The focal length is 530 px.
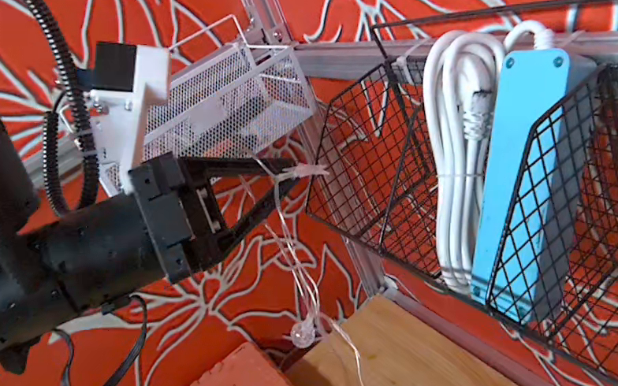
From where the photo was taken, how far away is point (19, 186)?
30.6cm

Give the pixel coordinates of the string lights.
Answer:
(303, 332)

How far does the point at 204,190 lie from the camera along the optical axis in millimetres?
343

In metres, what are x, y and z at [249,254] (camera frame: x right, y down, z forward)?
(-0.091, 0.086, 0.810)

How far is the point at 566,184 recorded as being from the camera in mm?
324

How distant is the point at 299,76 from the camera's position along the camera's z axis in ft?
2.021

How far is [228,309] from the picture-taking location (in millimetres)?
812

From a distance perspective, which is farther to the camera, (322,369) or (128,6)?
(322,369)

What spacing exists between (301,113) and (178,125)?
5.98 inches

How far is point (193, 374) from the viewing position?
80.3 centimetres

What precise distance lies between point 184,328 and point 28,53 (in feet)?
1.324

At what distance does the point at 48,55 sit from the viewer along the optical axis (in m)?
0.629

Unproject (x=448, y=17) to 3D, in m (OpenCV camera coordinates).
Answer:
(0.122, -0.143, 0.458)

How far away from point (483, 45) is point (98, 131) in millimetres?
266

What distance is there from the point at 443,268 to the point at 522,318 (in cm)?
6.5

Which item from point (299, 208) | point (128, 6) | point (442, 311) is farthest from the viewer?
point (299, 208)

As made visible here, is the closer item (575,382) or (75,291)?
(75,291)

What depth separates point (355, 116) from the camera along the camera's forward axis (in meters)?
0.704
